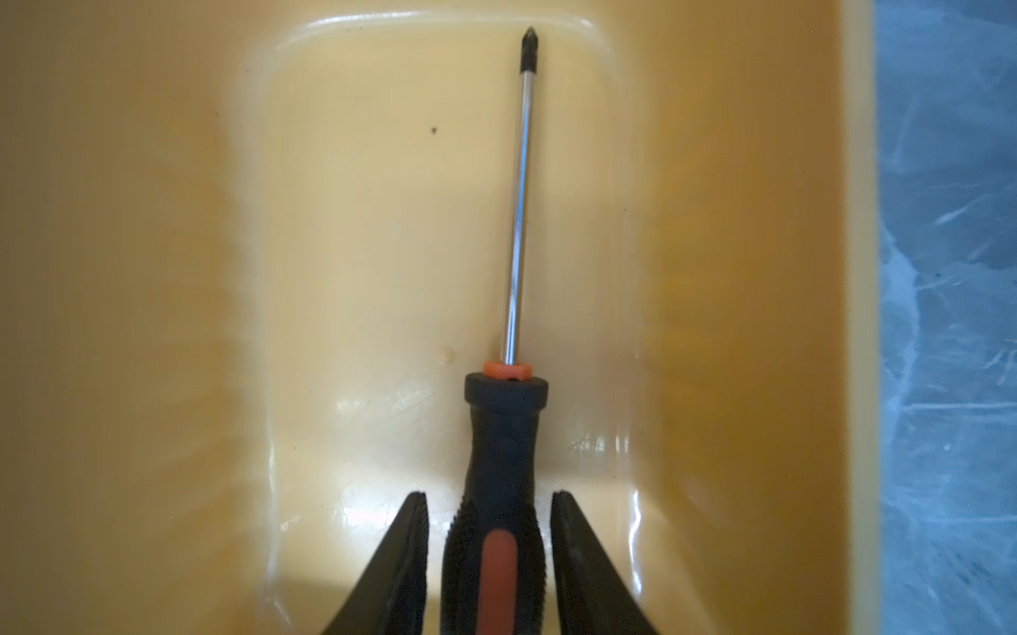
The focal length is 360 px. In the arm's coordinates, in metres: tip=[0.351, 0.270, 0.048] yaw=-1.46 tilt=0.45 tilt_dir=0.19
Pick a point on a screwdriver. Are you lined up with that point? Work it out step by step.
Screwdriver: pixel (503, 440)
Spot straight below the gripper: (495, 512)
Offset right in the picture: about 0.002 m
Offset up in the picture: about 0.016 m
Picture right, in the arm's axes = (cos(yaw), sin(yaw)) = (cos(-1.46), sin(-1.46)) = (0.111, -0.994)
Picture up, in the arm's axes = (-sin(yaw), cos(yaw)) = (0.994, 0.111)
Move = offset right * picture right + offset up * picture up = 0.002 * (0.111, -0.994) + 0.016 * (0.994, 0.111) = (0.016, 0.000) m
New position = tip + move = (0.351, 0.270) + (0.016, 0.000) = (0.367, 0.270) m
Length of the move = sqrt(0.016^2 + 0.000^2) = 0.016 m
Lined up (within 0.02 m)? 0.016 < 0.02, so yes
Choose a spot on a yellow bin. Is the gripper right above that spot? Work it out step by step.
Yellow bin: pixel (138, 275)
Spot straight below the gripper: (495, 512)
Offset right in the picture: about -0.095 m
Offset up in the picture: about 0.059 m
Picture right, in the arm's axes = (cos(yaw), sin(yaw)) = (cos(-1.46), sin(-1.46)) = (0.111, -0.994)
Picture up, in the arm's axes = (-sin(yaw), cos(yaw)) = (0.994, 0.111)
Move = offset right * picture right + offset up * picture up = -0.095 * (0.111, -0.994) + 0.059 * (0.994, 0.111) = (0.048, 0.101) m
New position = tip + move = (0.351, 0.270) + (0.048, 0.101) = (0.399, 0.371) m
Length of the move = sqrt(0.048^2 + 0.101^2) = 0.112 m
Lined up (within 0.02 m)? 0.112 >= 0.02, so no
